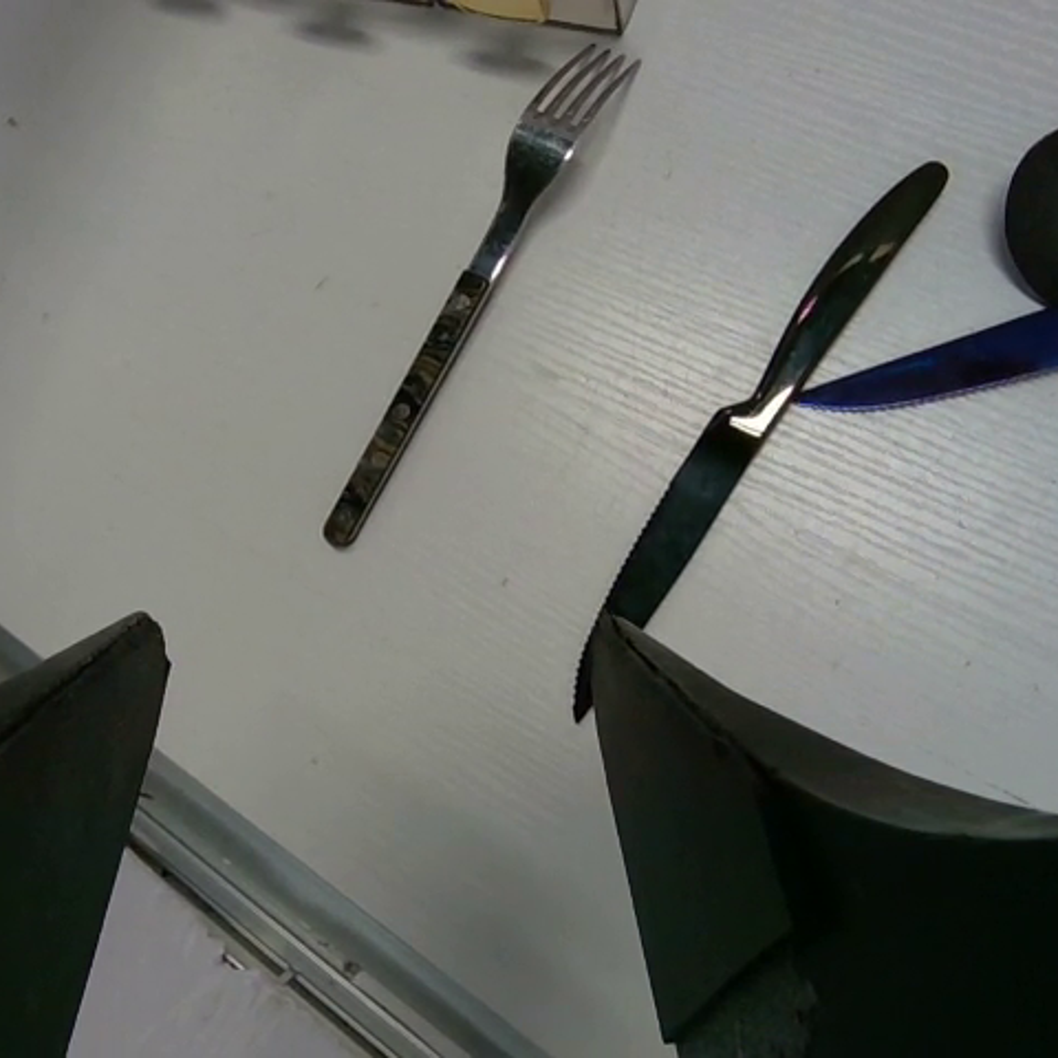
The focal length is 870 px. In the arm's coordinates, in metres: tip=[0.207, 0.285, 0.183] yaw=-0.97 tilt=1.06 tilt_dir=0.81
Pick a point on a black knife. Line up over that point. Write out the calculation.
Black knife: pixel (737, 428)
Going straight down, the gripper lands at: (560, 652)
Offset right in the picture ≈ 0.062 m
Offset up in the picture ≈ 0.075 m
Picture right, in the arm's axes = (cos(yaw), sin(yaw)) = (cos(-0.97), sin(-0.97)) = (0.565, -0.825)
Picture up, in the arm's axes = (-sin(yaw), cos(yaw)) = (0.825, 0.565)
Move = offset right · picture right + offset up · picture up = 0.062 · (0.565, -0.825) + 0.075 · (0.825, 0.565) = (0.097, -0.009) m
Goal = tip + move = (0.207, 0.285) + (0.097, -0.009) = (0.304, 0.276) m
Length of the move = √(0.097² + (-0.009)²) = 0.097 m
Lined up before the move (within 0.02 m)? 0.097 ≥ 0.02, so no
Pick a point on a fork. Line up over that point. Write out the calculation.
Fork: pixel (547, 133)
Going straight down, the gripper lands at: (560, 652)
Offset right in the picture ≈ 0.003 m
Offset up in the picture ≈ 0.186 m
Picture right, in the arm's axes = (cos(yaw), sin(yaw)) = (cos(-0.97), sin(-0.97)) = (0.565, -0.825)
Picture up, in the arm's axes = (-sin(yaw), cos(yaw)) = (0.825, 0.565)
Move = offset right · picture right + offset up · picture up = 0.003 · (0.565, -0.825) + 0.186 · (0.825, 0.565) = (0.155, 0.103) m
Goal = tip + move = (0.207, 0.285) + (0.155, 0.103) = (0.362, 0.388) m
Length of the move = √(0.155² + 0.103²) = 0.186 m
Lined up before the move (within 0.02 m)? 0.186 ≥ 0.02, so no
